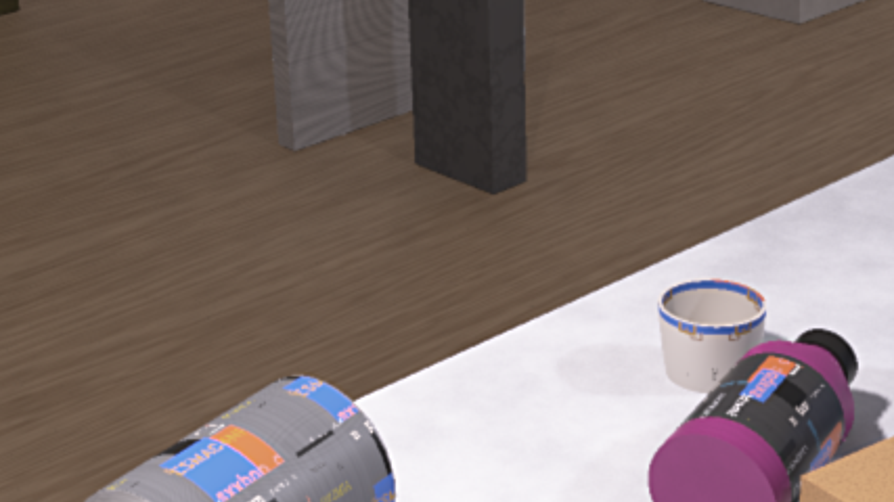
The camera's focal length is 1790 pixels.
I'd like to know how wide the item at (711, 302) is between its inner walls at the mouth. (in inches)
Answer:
1.8in
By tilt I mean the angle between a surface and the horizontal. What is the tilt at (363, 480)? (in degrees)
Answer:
71°
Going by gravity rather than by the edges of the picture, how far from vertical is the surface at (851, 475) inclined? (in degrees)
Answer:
90°
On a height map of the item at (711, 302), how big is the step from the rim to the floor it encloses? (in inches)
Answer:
1.4in
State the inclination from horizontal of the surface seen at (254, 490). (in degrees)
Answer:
39°
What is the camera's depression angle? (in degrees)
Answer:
25°
